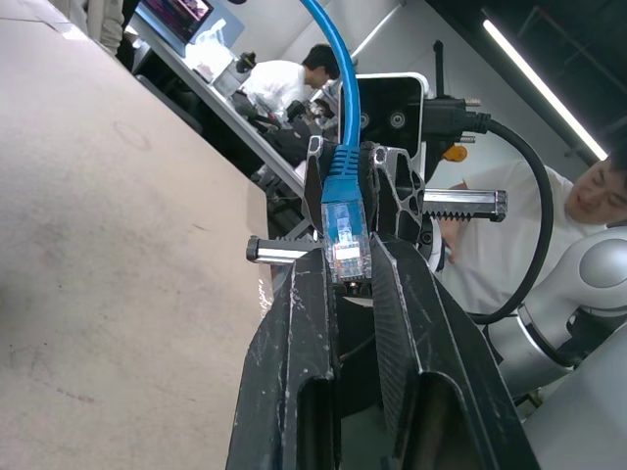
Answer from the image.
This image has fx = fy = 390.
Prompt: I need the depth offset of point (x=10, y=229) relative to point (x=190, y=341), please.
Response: Around -5 centimetres

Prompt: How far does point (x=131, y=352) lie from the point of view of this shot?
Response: Around 23 centimetres

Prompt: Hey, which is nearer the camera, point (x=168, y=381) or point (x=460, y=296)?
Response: Point (x=168, y=381)

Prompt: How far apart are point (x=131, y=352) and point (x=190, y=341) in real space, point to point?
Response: Around 5 centimetres

